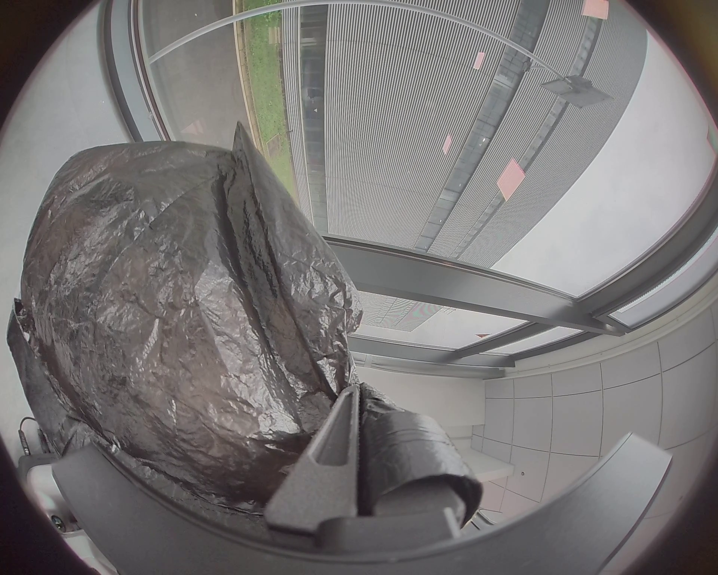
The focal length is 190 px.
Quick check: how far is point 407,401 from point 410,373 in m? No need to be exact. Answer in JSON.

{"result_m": 0.4}

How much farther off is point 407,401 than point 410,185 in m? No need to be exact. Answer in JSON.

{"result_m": 1.9}

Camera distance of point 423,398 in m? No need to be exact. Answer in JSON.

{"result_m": 2.4}

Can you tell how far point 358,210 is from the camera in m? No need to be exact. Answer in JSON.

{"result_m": 0.6}

